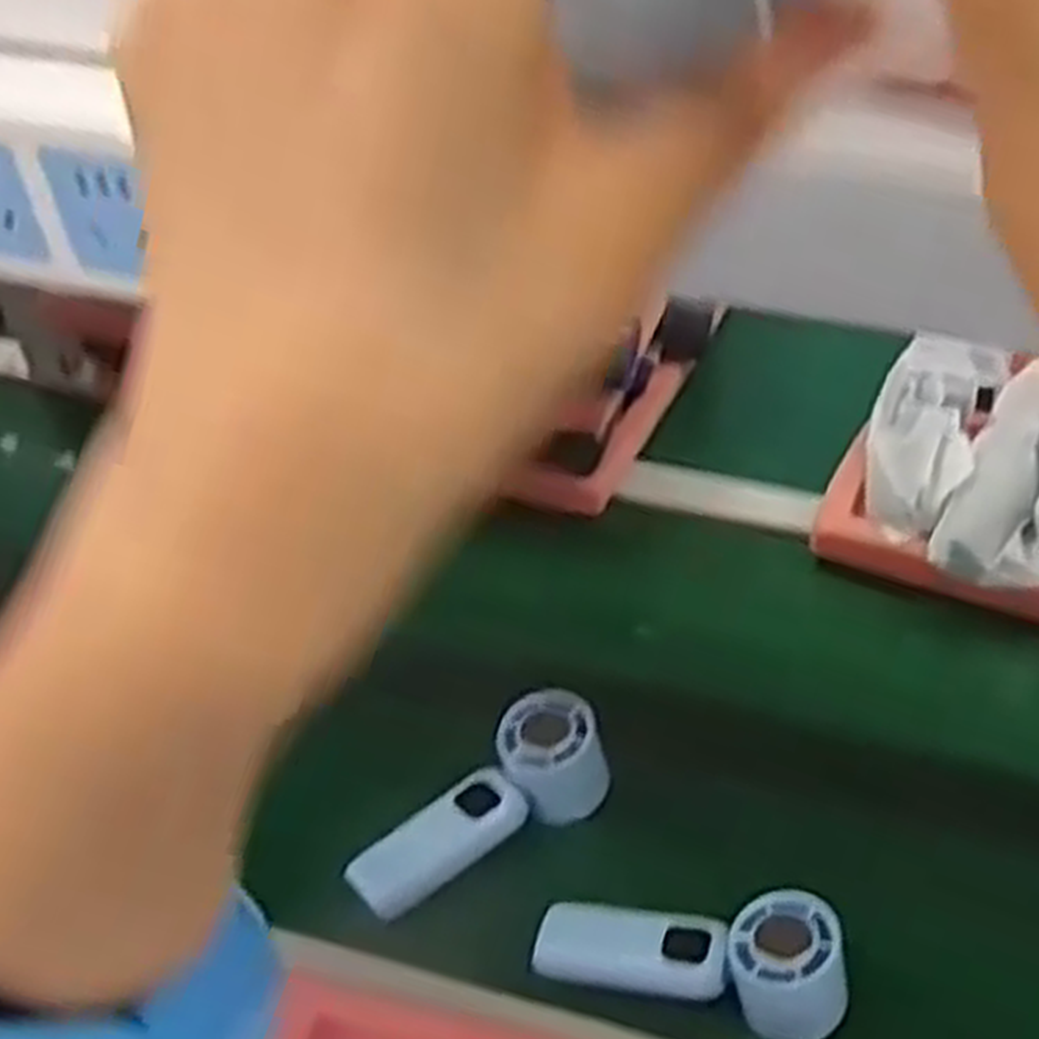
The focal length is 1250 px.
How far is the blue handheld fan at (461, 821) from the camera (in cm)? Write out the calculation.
Edges: (378, 919), (594, 710)
Real size ~ 16.6 cm
Size in pixels = sqrt((594 - 378)**2 + (919 - 710)**2) = 301 px
Depth = focal length * real size / size in pixels = 1250 * 16.6 / 301 = 68.9 cm
